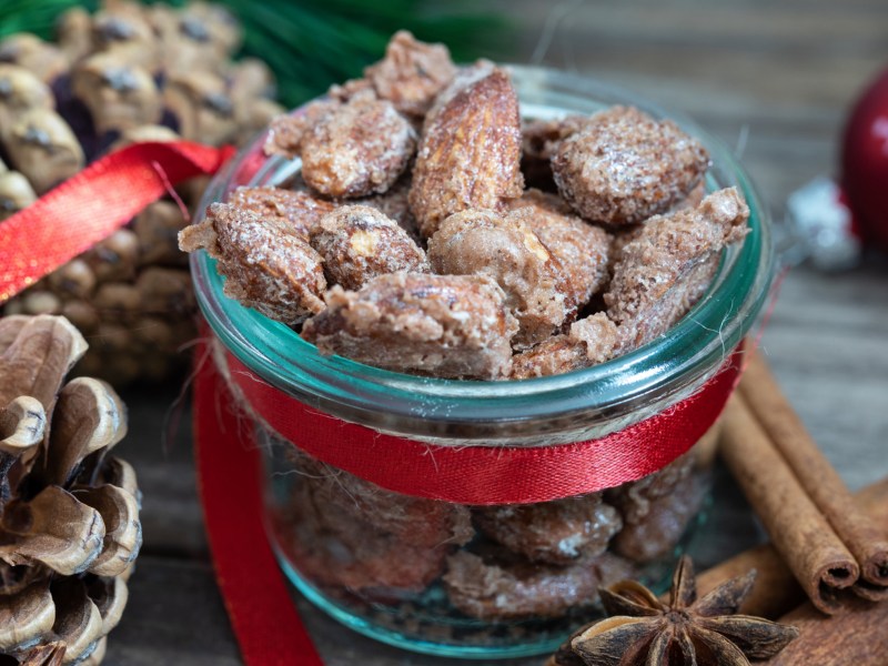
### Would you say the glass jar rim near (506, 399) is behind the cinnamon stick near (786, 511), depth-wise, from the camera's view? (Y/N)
N.

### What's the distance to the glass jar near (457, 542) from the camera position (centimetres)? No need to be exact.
22 cm.

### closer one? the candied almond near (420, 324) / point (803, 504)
The candied almond near (420, 324).

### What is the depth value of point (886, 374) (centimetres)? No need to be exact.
29 cm.

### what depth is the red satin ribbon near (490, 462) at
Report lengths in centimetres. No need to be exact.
21 cm.

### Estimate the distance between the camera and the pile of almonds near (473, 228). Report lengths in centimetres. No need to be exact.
20 cm.

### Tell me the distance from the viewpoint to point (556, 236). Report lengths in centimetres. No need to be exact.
21 cm.

